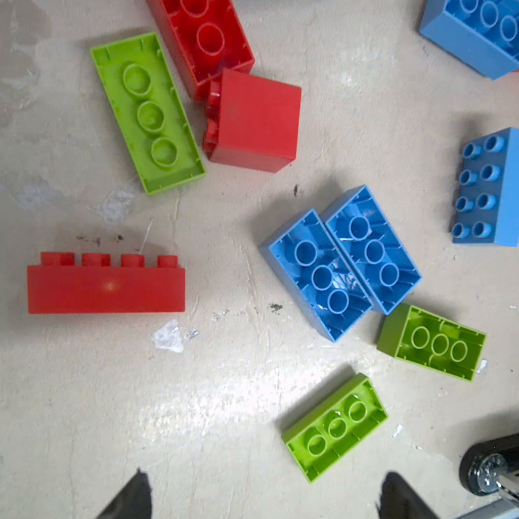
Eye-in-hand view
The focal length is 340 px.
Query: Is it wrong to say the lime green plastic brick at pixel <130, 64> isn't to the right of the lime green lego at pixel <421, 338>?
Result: no
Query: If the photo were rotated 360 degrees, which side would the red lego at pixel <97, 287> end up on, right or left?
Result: left
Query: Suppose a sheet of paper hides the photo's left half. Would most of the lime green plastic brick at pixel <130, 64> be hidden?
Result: yes
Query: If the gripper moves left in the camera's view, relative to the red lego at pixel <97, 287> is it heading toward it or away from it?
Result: toward it
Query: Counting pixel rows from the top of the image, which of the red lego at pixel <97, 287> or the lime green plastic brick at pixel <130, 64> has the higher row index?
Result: the red lego
